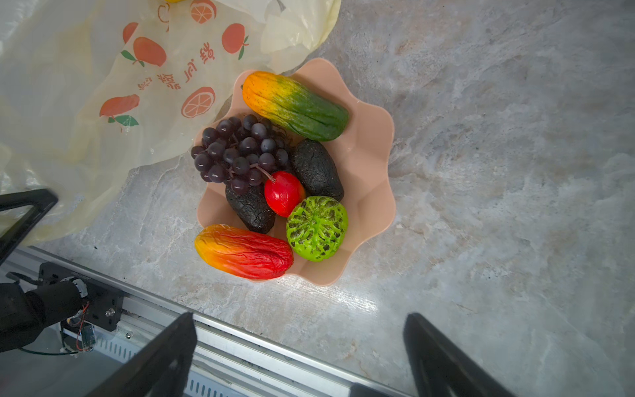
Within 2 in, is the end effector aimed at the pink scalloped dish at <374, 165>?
no
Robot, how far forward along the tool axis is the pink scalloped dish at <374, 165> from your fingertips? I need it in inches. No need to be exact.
8 in
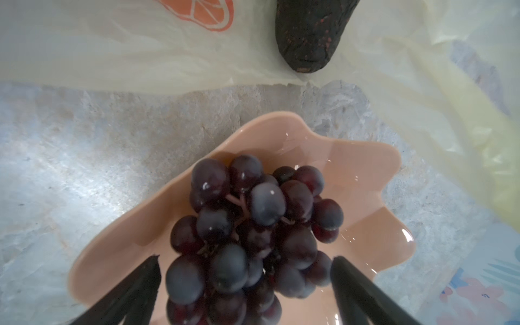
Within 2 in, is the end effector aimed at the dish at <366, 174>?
no
